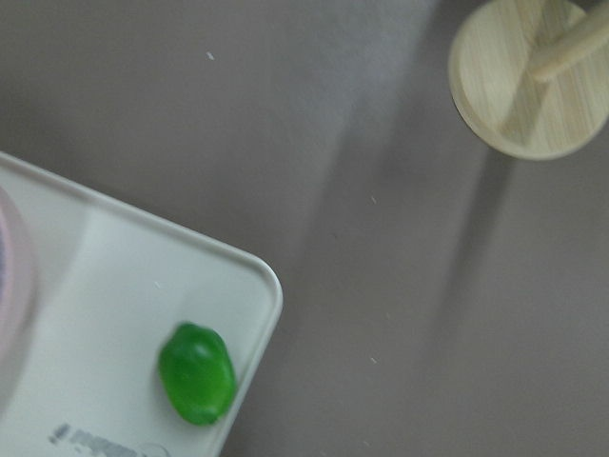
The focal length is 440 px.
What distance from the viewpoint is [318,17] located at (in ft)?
1.231

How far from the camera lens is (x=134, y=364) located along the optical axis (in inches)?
13.15

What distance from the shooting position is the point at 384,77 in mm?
375

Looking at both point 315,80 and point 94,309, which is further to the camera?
point 315,80

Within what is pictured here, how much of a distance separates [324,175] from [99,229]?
0.599 ft

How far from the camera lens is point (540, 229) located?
0.374 metres

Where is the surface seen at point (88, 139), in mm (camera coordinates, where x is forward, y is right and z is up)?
(348, -172, 69)

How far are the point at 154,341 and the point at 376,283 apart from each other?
0.179 m

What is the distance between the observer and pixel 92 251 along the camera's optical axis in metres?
0.340

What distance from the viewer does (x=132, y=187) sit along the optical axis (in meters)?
0.348

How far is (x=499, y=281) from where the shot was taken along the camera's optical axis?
0.366 metres

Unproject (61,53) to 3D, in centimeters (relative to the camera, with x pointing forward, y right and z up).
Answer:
(35.3, -19.7, 14.0)

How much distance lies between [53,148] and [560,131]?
0.417 meters

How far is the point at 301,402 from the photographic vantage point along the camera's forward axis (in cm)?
34.3

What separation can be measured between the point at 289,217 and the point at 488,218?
0.168 meters

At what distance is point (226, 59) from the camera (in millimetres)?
365

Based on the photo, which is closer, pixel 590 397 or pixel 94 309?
pixel 94 309

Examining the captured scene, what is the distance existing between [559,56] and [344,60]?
0.548 ft

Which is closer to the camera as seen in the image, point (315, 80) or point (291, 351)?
point (291, 351)

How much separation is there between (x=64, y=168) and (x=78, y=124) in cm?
3.7

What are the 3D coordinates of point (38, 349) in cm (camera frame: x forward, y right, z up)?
(33.0, -20.1, -9.2)
